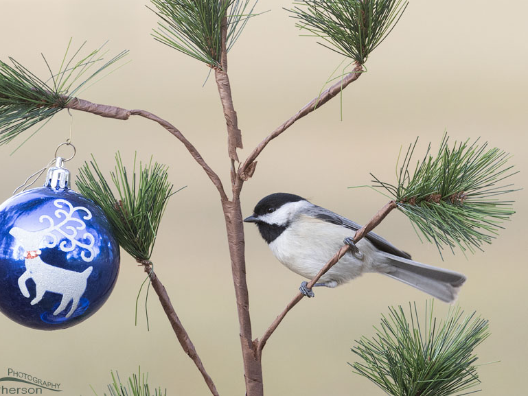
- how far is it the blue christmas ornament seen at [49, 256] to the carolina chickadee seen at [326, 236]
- 17.7 centimetres
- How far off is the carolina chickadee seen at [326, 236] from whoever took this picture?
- 50.8 centimetres
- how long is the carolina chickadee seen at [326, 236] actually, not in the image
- 12.6 centimetres
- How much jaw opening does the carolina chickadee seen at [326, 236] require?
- 4.8 centimetres
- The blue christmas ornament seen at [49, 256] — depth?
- 39.5 centimetres
